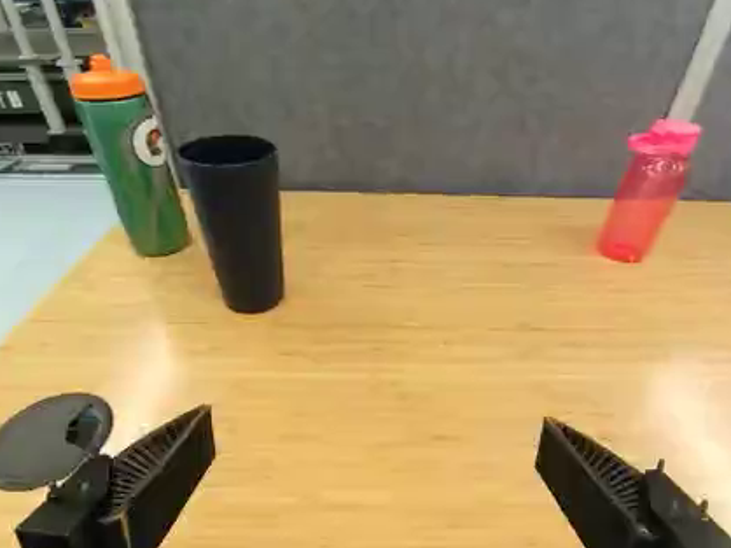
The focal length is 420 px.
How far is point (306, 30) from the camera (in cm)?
60.1
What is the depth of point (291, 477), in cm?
33.5
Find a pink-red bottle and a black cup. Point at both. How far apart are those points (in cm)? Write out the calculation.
Pink-red bottle: pixel (656, 175), depth: about 50.5 cm
Black cup: pixel (228, 170), depth: about 36.1 cm
Offset across the image: about 47.6 cm
Depth offset = 50.5 - 36.1 = 14.4 cm
Distance = sqrt(offset across the image^2 + depth offset^2) = sqrt(47.6^2 + 14.4^2) = 49.7 cm
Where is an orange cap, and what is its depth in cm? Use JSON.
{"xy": [104, 83], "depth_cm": 43.1}
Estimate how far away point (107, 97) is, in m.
0.435
